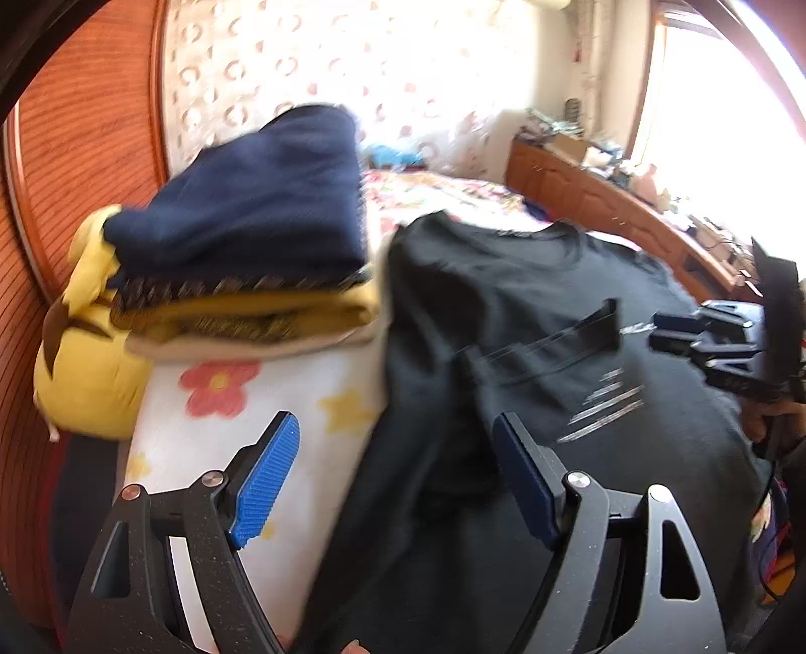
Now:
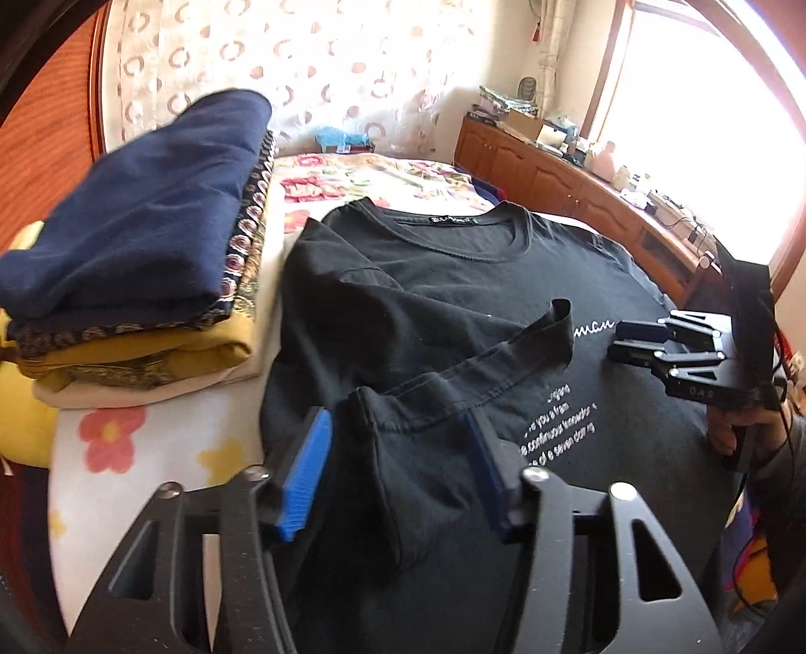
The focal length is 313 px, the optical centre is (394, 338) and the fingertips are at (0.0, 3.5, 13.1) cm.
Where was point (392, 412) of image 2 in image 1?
[489, 371]
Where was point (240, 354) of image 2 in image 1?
[363, 319]
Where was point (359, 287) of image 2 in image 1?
[457, 276]
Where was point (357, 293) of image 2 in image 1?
[457, 281]
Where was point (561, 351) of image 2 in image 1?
[613, 341]
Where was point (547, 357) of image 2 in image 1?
[604, 344]
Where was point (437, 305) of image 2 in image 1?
[515, 296]
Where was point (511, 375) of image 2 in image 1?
[576, 353]
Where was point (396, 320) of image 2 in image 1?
[485, 303]
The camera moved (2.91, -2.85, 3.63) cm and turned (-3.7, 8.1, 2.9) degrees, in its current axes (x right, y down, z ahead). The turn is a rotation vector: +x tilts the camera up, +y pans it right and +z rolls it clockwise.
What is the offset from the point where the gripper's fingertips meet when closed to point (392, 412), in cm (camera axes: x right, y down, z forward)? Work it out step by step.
In image 1: (489, 371)
Lens distortion: small
With the camera's turn undone = (489, 371) rotated by (3.7, -8.1, -2.9) degrees = (443, 346)
Disparity in y = 346 − 412 = -66 px
Pixels from centre = 346 − 338 = 8 px
Depth = (focal length × move down − pixels from centre × move ahead) / disparity = (313 × (-2.85) − 8 × 3.63) / (-66) = (-892.05 − 29.04) / (-66) = -921.09 / (-66) = 14.0 cm
Right of the camera = (x − centre x) × depth / focal length = (392 − 394) × 14.0 / 313 = -0.1 cm
Down from the camera = (y − centre y) × depth / focal length = (412 − 338) × 14.0 / 313 = 3.3 cm
Offset = (right, down, depth) − fingertips = (-0.1, 3.3, 14.0) − (0.0, 3.5, 13.1) = (-0.1, -0.2, 0.9) cm
Is that point where the fingertips would close? maybe
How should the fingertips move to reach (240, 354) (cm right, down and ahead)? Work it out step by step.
In image 1: (363, 319)
Lens distortion: too large to triangulate
Estimated depth ≈ 13.1 cm
Right of the camera ≈ -7.1 cm
Down from the camera ≈ 0.7 cm
Offset = (right, down, depth) − fingertips = (-7.1, 0.7, 13.1) − (0.0, 3.5, 13.1) = (-7.1, -2.8, 0.0) cm
Is that point where the fingertips would close? no
